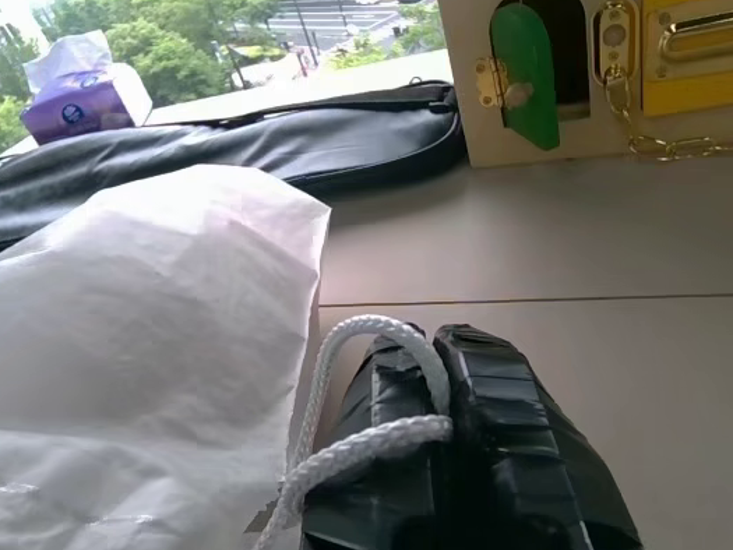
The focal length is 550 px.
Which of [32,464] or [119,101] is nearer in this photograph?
[32,464]

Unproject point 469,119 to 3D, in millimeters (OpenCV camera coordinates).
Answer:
(62, -93, 337)

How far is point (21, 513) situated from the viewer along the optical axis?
93 mm

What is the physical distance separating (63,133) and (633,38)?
0.421 meters

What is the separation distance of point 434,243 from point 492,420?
249 mm

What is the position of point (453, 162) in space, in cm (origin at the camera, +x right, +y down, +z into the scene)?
(5.6, -7.3, 36.5)

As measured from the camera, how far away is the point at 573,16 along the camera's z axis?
0.275m

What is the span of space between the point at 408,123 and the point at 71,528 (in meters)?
0.336

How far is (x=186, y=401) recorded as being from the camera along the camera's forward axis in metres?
0.142

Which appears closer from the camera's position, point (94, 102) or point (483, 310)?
point (483, 310)

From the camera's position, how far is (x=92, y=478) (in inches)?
4.09

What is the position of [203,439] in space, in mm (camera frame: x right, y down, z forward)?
(-41, 41, 137)

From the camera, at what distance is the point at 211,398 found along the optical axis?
14.9cm

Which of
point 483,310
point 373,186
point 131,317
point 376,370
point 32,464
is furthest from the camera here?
point 373,186

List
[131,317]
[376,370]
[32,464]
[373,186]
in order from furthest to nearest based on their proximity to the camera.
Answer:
1. [373,186]
2. [131,317]
3. [32,464]
4. [376,370]

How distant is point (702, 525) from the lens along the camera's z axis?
147 millimetres

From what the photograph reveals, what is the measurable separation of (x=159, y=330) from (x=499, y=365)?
10.8 centimetres

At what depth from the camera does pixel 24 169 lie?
1.299ft

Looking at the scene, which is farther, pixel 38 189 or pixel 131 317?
pixel 38 189

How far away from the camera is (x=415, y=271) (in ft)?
0.946

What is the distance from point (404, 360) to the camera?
7.6 cm

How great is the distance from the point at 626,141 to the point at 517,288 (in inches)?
4.80

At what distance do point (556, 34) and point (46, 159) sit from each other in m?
0.345
